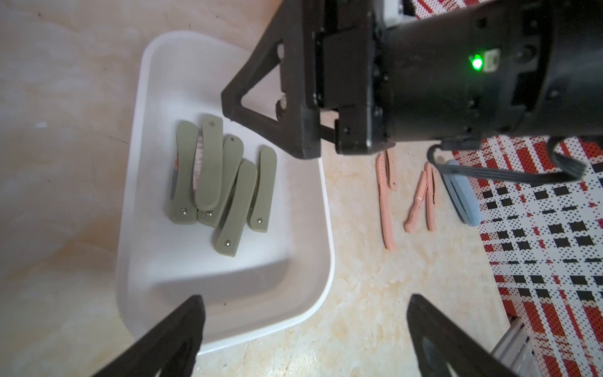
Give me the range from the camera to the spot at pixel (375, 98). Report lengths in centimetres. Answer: Roughly 9.2 cm from the viewpoint.
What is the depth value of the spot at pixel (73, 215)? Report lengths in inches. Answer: Around 6.5 in.
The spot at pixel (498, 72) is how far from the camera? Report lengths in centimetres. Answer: 8.1 cm from the camera.
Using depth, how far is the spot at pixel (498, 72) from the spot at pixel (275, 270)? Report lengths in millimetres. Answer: The distance is about 229 mm.
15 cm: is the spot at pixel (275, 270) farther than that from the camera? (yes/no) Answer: Yes
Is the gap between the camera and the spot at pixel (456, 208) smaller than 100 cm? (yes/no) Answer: Yes
